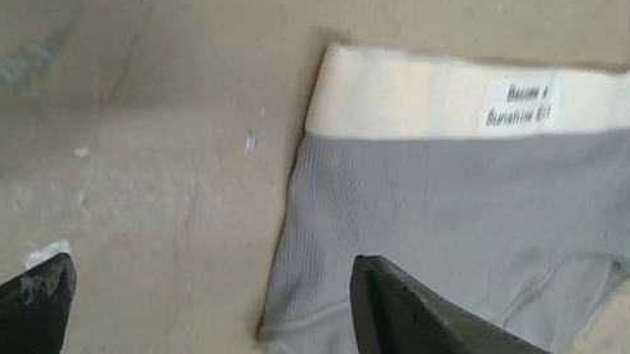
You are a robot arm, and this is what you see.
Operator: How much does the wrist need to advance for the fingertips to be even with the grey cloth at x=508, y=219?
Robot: about 0.112 m
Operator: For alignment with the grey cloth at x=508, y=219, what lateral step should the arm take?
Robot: 0.154 m to the right
